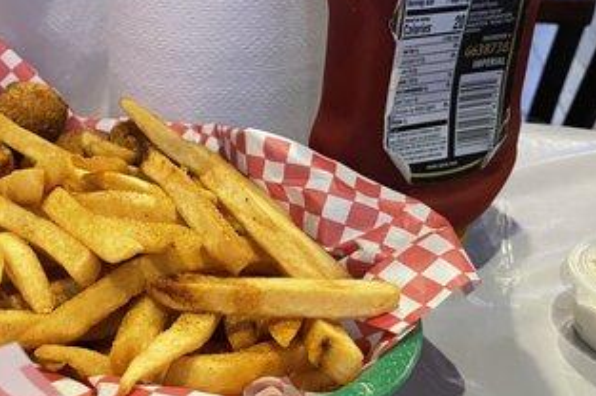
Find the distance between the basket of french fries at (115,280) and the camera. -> Estimated at 49.8 centimetres.
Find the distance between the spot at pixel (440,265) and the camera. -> Estimated at 52.0 centimetres.
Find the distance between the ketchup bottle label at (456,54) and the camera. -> Estimated at 57.2 centimetres.
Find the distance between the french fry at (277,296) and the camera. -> Estimated at 47.7 centimetres.
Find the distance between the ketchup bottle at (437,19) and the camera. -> Estimated at 56.3 centimetres.
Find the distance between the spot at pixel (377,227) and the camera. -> Estimated at 54.3 centimetres.
